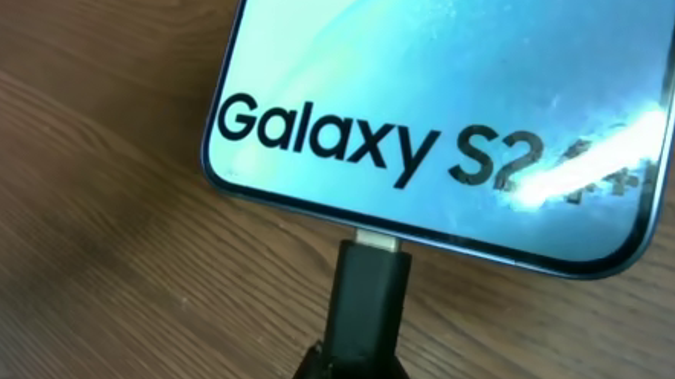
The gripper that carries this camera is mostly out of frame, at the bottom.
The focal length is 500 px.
**Homework: in the wrist camera image, how far above or below the gripper axis is the charger connector @ (371, 291) (cm)?**
up: 2.1

